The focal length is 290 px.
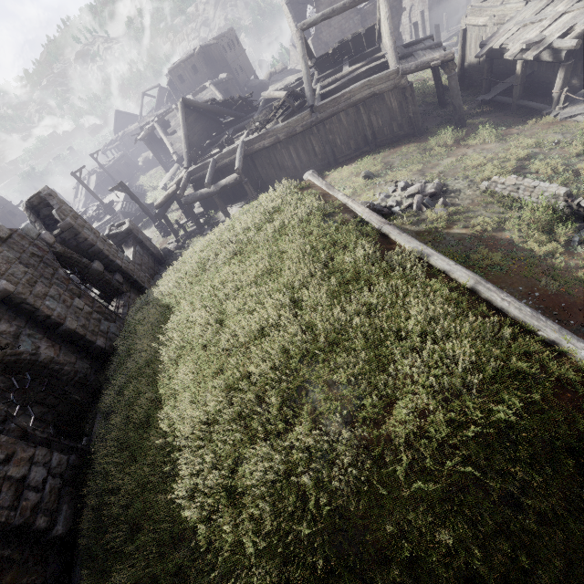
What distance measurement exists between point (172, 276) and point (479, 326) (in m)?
6.89

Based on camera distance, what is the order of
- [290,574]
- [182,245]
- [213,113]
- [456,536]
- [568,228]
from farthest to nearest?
[213,113]
[182,245]
[568,228]
[290,574]
[456,536]

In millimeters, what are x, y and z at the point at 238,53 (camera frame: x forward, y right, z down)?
(41875, -7655, -34220)

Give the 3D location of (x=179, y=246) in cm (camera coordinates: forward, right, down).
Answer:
(1950, -753, -302)

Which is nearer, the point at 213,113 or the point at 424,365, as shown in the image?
the point at 424,365

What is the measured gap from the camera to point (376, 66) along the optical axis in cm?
1614

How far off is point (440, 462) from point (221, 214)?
19.8 metres

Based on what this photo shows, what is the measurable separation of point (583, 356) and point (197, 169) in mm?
20797

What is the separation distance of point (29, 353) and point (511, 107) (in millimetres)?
22937

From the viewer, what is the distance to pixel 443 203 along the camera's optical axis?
1039 cm

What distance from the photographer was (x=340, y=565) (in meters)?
2.83

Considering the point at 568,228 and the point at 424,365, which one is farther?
the point at 568,228

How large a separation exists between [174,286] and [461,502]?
20.7 ft

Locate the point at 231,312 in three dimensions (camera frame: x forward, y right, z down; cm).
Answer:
(505, -105, 36)

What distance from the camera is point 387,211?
10.7 metres

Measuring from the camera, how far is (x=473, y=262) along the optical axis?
8.05m

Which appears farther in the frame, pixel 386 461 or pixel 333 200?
pixel 333 200

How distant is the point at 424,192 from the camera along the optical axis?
1098 cm

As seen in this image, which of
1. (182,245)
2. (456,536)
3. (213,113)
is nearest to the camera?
(456,536)

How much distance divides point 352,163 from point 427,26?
1670 inches

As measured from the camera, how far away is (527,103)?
14.8 m

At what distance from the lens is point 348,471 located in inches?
113

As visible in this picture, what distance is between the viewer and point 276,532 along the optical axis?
309cm
